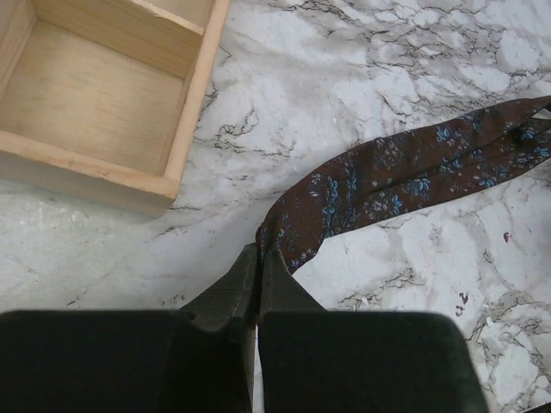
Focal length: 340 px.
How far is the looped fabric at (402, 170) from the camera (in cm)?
24.8
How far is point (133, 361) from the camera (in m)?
0.031
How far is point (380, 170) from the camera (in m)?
0.224
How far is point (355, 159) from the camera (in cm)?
21.5
